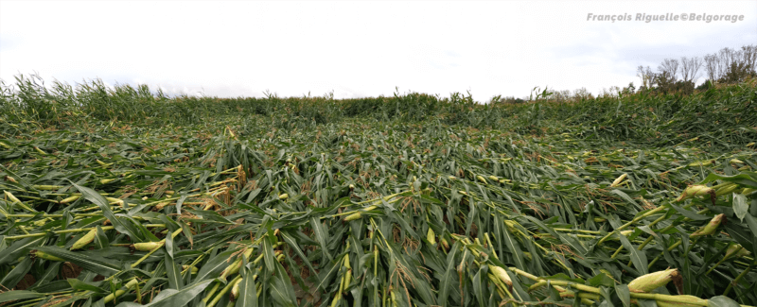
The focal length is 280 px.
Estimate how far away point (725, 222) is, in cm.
134.7
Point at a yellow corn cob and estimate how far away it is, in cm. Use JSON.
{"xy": [653, 281], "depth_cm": 119.0}
